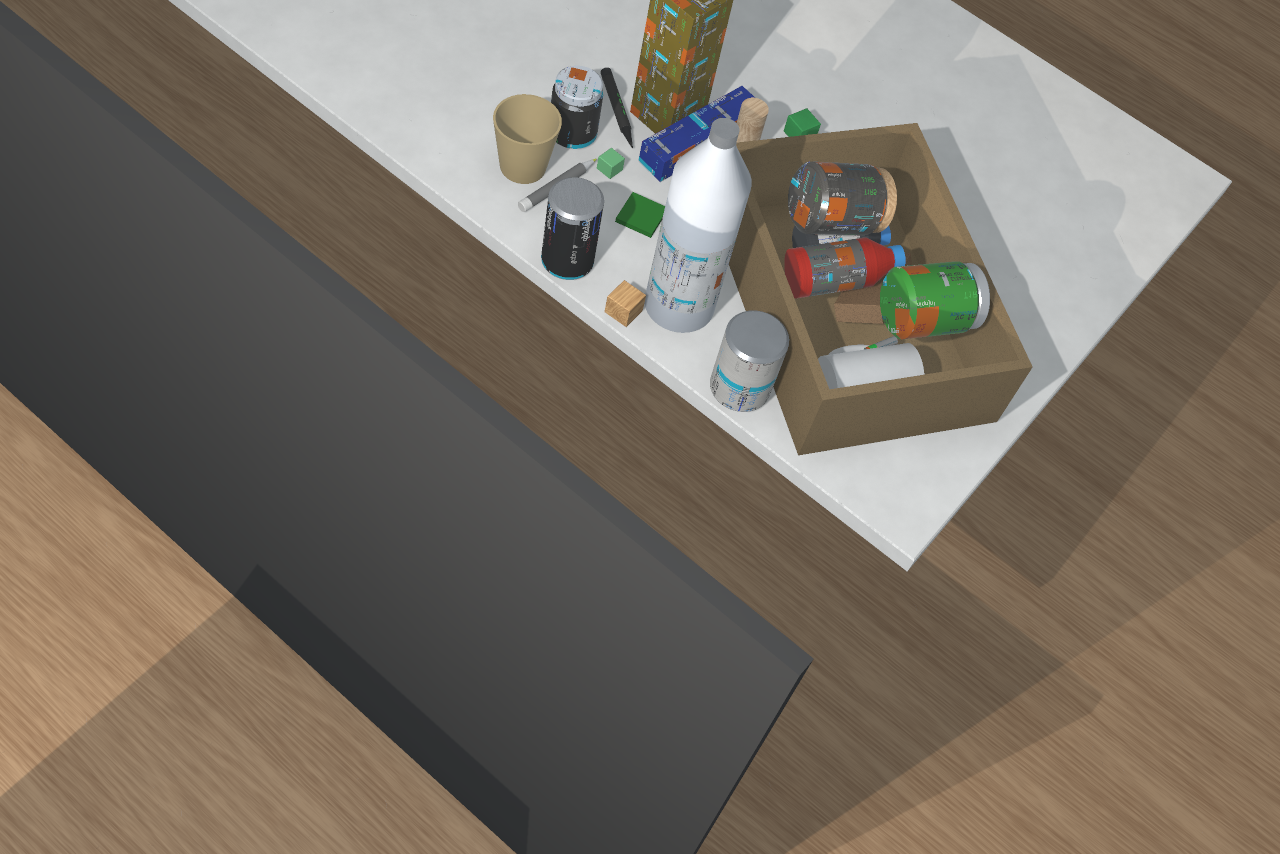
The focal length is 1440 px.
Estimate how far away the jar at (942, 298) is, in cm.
166.5
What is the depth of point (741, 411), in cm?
170.7
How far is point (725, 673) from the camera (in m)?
1.252
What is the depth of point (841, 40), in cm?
207.4
